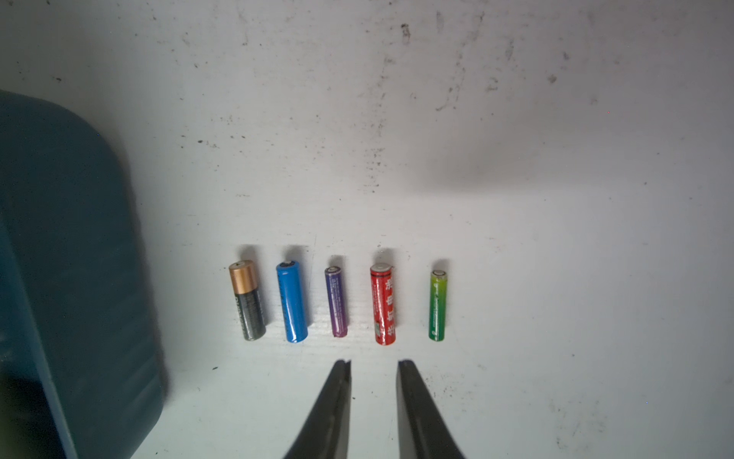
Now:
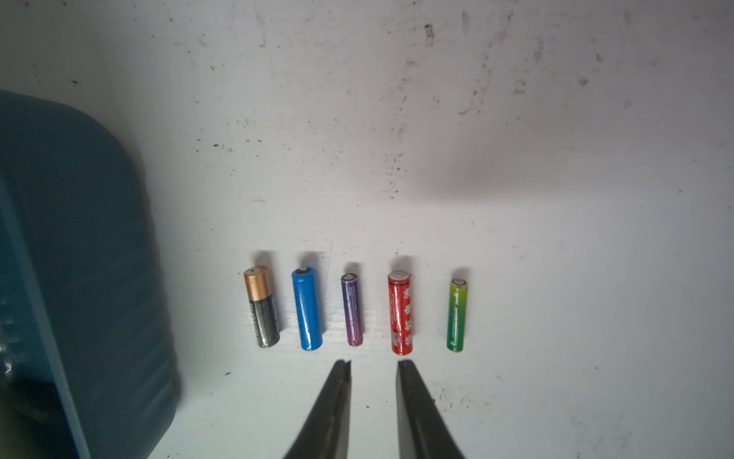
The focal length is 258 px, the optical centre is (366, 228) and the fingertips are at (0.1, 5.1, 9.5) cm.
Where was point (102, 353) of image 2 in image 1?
[86, 346]
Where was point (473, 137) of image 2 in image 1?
[449, 132]
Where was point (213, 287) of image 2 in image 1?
[199, 281]
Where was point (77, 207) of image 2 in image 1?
[61, 202]
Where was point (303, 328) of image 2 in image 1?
[288, 321]
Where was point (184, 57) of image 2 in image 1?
[168, 55]
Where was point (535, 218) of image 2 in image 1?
[510, 210]
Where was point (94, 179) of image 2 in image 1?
[78, 175]
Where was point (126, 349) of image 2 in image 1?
[110, 343]
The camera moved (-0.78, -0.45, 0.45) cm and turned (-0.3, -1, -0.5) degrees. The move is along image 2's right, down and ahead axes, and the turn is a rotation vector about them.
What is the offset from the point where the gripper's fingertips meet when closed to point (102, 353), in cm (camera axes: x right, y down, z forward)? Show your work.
In image 1: (86, 346)
Lens distortion: small
Without the rotation = (86, 346) rotated by (0.3, 1, 0.5) degrees = (95, 340)
Disparity in y = 340 - 353 = -13 px
Pixels from centre = 340 - 228 = 112 px
Depth = (focal length × move down - pixels from centre × move ahead) / disparity = (258 × (-0.45) - 112 × 0.45) / (-13) = (-116.1 - 50.4) / (-13) = -166.5 / (-13) = 12.8 cm
Right of the camera ≈ -13.2 cm
Down from the camera ≈ 5.8 cm
Offset = (right, down, depth) - fingertips = (-13.2, 5.8, 12.8) - (0.1, 5.1, 9.5) = (-13.3, 0.7, 3.3) cm
Between the fingers? no
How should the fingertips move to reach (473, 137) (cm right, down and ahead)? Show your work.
In image 1: (449, 132)
Lens distortion: small
Without the rotation = (449, 132) rotated by (0.3, 1, 0.5) degrees = (455, 131)
Disparity in x = 455 - 473 = -18 px
Pixels from centre = 455 - 366 = 89 px
Depth = (focal length × move right - pixels from centre × move ahead) / disparity = (258 × (-0.78) - 89 × 0.45) / (-18) = (-201.24 - 40.05) / (-18) = -241.29 / (-18) = 13.4 cm
Right of the camera ≈ 5.5 cm
Down from the camera ≈ -4.4 cm
Offset = (right, down, depth) - fingertips = (5.5, -4.4, 13.4) - (0.1, 5.1, 9.5) = (5.4, -9.5, 3.9) cm
Between the fingers? no
